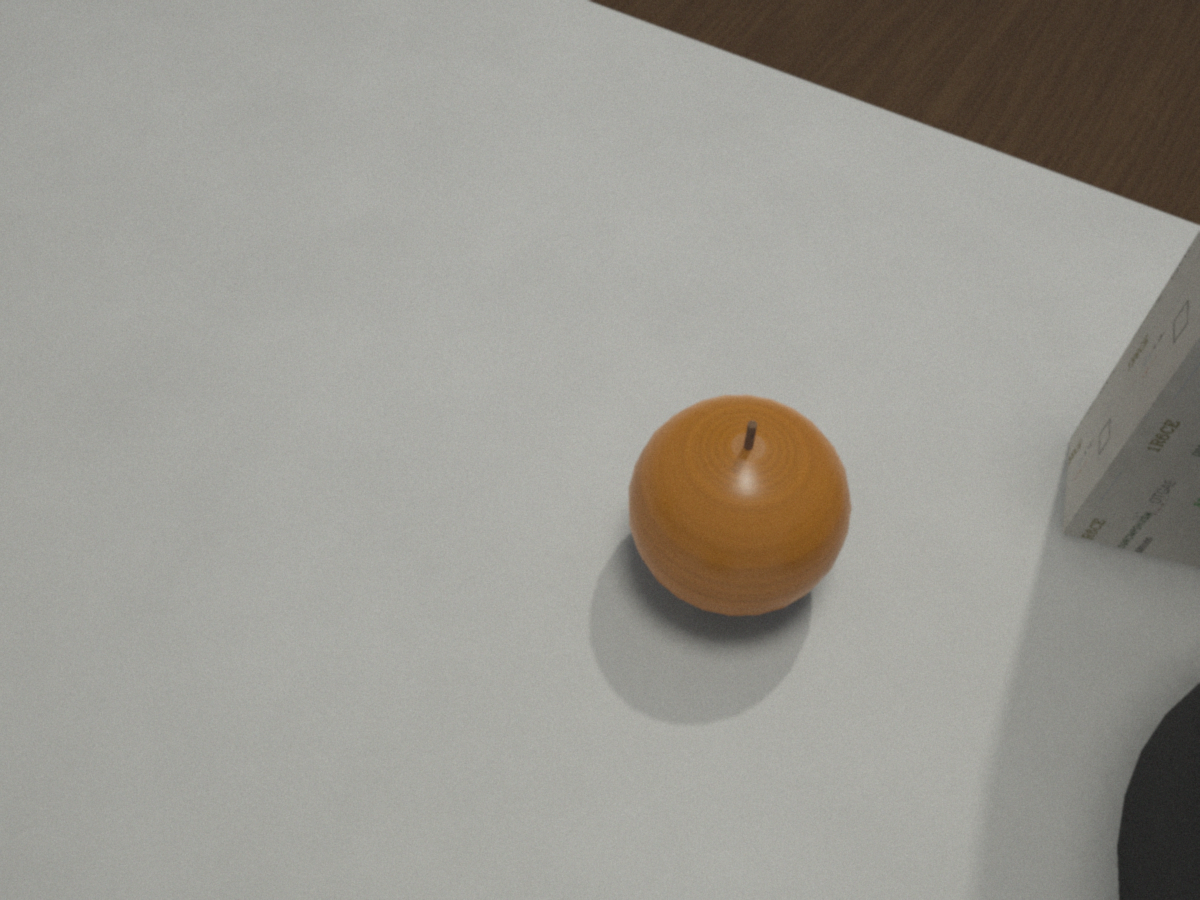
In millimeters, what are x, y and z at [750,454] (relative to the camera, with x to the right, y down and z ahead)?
(40, 1, 275)

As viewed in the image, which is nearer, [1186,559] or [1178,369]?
[1178,369]

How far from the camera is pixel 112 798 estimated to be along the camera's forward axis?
0.284m

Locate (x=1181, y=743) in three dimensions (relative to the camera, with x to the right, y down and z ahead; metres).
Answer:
(0.141, 0.071, 0.253)

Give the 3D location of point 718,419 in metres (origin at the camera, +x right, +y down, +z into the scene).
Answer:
(0.032, -0.008, 0.284)

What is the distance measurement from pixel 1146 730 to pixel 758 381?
0.158 metres

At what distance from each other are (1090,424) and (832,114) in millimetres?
187

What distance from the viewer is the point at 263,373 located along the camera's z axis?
1.207 ft

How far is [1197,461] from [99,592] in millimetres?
320

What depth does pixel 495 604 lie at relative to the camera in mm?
316

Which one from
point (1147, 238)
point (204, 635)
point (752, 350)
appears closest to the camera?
point (204, 635)

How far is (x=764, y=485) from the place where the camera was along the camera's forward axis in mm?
271

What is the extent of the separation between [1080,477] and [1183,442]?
4.5 cm

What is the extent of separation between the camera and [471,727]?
29.4 cm

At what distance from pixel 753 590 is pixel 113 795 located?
0.600ft

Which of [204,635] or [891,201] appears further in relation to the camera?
[891,201]

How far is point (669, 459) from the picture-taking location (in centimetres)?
28.2

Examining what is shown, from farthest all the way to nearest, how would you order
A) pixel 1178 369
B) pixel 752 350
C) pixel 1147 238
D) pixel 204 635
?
pixel 1147 238, pixel 752 350, pixel 204 635, pixel 1178 369

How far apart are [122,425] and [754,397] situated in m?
0.215

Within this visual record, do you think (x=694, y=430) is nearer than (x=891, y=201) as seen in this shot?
Yes

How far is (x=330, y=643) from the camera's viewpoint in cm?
30.9

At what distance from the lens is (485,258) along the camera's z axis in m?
0.398

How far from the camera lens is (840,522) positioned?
0.926 feet
